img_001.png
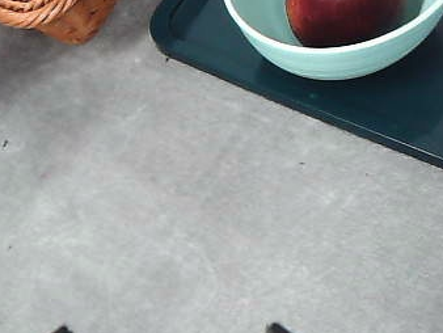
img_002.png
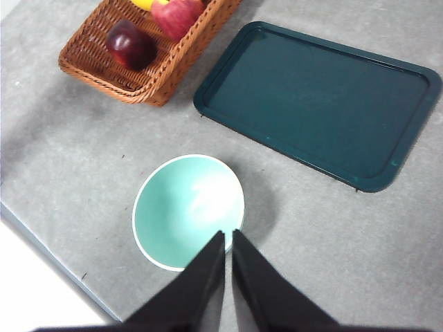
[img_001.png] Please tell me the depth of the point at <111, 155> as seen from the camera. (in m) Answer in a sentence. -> The camera is 0.363 m from the point at <111, 155>.
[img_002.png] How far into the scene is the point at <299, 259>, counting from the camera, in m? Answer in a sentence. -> That's 0.319 m.
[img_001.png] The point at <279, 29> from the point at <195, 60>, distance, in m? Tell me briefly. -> About 0.056 m, straight-line.
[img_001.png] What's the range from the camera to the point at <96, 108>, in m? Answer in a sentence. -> It's roughly 0.383 m from the lens.
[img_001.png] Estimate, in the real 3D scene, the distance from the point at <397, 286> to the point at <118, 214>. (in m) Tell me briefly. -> Just about 0.156 m.
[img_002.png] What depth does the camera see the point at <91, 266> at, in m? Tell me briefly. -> Close to 0.378 m.
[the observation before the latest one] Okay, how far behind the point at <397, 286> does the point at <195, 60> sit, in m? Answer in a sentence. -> The point at <195, 60> is 0.087 m farther back.
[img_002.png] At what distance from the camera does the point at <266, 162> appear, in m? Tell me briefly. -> 0.371 m or so.
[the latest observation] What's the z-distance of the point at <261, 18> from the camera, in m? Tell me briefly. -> 0.462 m or so.
